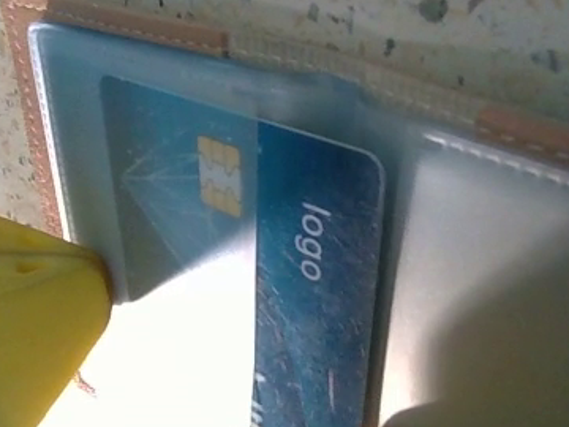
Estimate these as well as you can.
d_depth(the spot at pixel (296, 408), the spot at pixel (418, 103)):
0.024 meters.
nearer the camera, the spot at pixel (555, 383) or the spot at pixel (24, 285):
The spot at pixel (555, 383).
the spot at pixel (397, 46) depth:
0.079 meters.
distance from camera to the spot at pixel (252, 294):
0.097 meters.
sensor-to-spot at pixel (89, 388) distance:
0.171 meters.
